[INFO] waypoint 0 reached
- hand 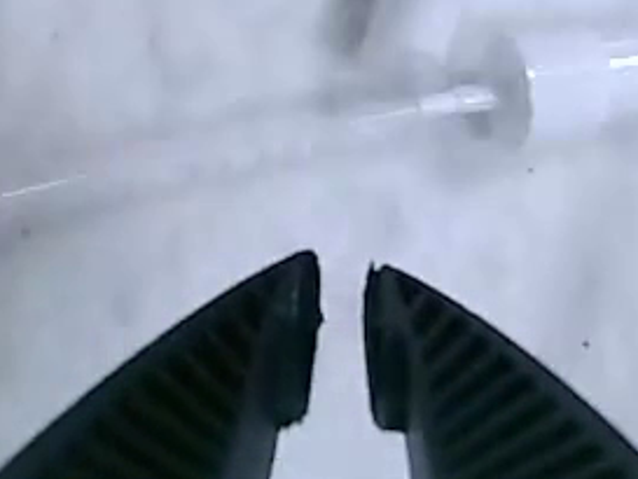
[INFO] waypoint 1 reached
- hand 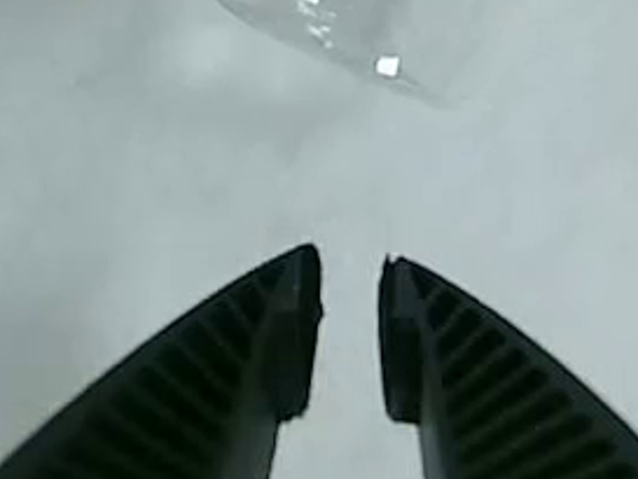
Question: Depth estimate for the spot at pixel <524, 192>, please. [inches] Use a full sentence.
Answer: The spot at pixel <524, 192> appears at a camera distance of 8.0 inches.

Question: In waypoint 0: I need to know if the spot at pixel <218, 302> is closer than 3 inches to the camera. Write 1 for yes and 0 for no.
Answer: 0

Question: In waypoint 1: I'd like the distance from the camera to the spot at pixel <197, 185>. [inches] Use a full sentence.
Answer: Relative to the camera, the spot at pixel <197, 185> sits at a depth of 7.6 inches.

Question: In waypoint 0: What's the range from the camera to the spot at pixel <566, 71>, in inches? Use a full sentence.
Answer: Measured from the camera, the spot at pixel <566, 71> is 8.5 inches away.

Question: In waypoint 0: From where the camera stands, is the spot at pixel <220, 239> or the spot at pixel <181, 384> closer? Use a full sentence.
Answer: Comparing how far the spot at pixel <220, 239> and the spot at pixel <181, 384> are from the camera, the nearer is the spot at pixel <181, 384>.

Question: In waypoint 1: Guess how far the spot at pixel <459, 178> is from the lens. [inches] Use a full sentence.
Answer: From where the picture was taken, the spot at pixel <459, 178> is about 7.9 inches away.

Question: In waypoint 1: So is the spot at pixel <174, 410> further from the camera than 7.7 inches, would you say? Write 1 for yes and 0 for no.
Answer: 0

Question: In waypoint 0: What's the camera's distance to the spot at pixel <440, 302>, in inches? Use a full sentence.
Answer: The z-distance from the camera to the spot at pixel <440, 302> is 5.0 inches.

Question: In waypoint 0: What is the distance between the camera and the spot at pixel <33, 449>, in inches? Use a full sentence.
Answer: The picture puts the spot at pixel <33, 449> at a depth of 4.1 inches.

